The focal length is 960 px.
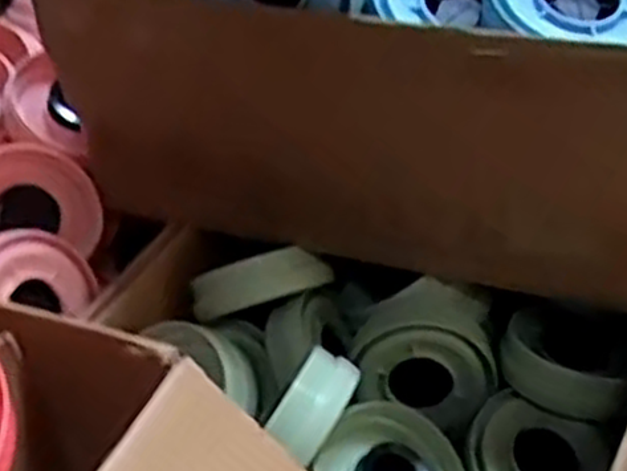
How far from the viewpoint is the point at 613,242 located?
70.1cm

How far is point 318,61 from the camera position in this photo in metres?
0.716

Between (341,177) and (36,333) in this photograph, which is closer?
(36,333)

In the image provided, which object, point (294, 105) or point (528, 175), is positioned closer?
point (528, 175)

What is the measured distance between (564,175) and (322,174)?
214 mm

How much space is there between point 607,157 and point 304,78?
0.236 metres

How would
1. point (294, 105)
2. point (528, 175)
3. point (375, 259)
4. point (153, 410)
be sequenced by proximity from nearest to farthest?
point (153, 410) → point (528, 175) → point (294, 105) → point (375, 259)

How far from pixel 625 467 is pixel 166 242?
45.5cm

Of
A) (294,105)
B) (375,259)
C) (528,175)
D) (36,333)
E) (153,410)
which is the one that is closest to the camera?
(153,410)

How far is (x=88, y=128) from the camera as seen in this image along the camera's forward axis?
2.991ft

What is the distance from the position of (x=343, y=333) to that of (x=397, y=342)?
10.2 cm

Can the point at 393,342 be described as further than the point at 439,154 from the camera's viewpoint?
Yes

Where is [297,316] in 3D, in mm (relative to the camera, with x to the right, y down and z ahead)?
(-13, 72, 860)

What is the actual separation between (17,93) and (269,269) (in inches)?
14.01

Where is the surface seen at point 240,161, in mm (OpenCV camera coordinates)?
(-61, -64, 846)

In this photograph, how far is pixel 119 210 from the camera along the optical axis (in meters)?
0.966

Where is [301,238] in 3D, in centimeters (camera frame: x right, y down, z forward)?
(-1.0, 0.3, 87.5)

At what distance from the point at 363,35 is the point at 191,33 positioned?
0.518ft

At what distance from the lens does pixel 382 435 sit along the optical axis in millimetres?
766

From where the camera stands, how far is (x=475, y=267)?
78.6cm

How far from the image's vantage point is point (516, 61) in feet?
2.057

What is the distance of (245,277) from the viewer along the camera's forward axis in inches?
34.56

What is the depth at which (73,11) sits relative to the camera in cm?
81.6
